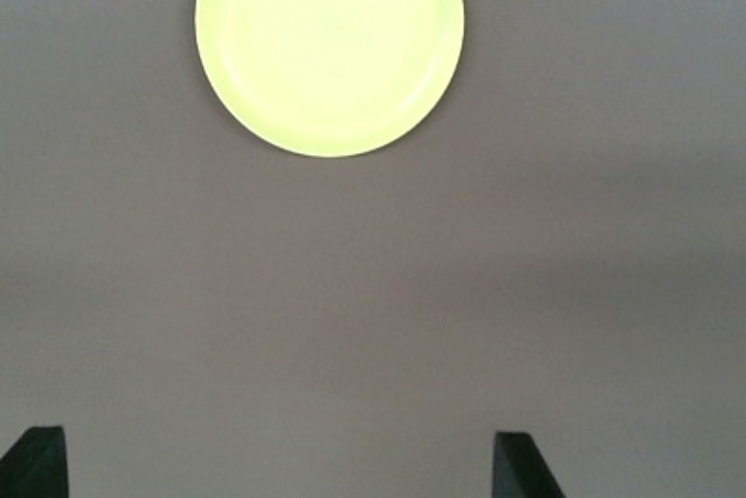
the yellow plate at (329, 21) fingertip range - 39.0 cm.
